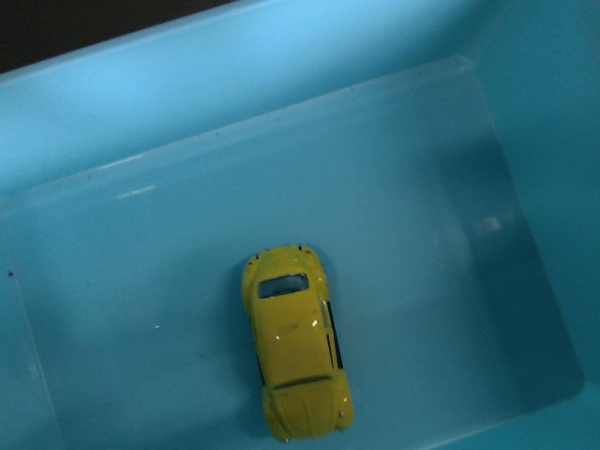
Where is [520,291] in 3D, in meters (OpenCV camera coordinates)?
(0.128, 0.039, 0.253)

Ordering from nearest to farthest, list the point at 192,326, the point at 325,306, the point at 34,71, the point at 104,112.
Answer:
the point at 34,71, the point at 104,112, the point at 325,306, the point at 192,326

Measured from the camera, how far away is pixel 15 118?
18.4 centimetres

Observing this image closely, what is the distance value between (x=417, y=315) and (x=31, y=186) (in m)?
0.241

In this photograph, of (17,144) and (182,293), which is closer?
(17,144)

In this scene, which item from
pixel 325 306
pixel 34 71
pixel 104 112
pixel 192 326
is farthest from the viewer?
pixel 192 326

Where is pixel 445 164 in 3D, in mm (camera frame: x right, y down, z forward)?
(86, -35, 259)

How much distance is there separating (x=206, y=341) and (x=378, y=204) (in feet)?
0.424

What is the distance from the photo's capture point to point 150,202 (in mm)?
259

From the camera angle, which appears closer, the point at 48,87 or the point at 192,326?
the point at 48,87

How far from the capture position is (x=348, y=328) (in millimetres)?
254

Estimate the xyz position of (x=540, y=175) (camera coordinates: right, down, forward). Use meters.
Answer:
(0.131, -0.026, 0.236)

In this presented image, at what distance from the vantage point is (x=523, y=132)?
9.46 inches

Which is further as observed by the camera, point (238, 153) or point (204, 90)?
point (238, 153)

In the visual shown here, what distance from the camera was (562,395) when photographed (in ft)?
0.817

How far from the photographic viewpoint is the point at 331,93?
0.263m

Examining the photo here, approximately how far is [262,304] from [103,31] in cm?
19.5

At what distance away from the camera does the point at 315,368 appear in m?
0.219

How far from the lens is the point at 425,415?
249mm

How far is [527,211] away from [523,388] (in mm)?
103

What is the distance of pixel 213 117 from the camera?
24.6 centimetres

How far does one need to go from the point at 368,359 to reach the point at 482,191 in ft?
0.393

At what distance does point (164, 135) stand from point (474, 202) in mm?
186
